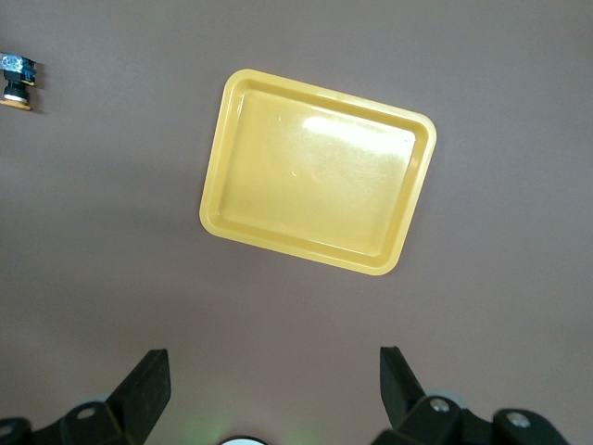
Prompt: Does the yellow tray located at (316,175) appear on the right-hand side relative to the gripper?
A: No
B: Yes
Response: B: Yes

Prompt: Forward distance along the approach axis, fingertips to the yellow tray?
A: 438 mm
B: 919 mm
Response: A: 438 mm

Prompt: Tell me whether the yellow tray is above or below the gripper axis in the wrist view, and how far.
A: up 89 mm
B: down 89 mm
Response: A: up 89 mm

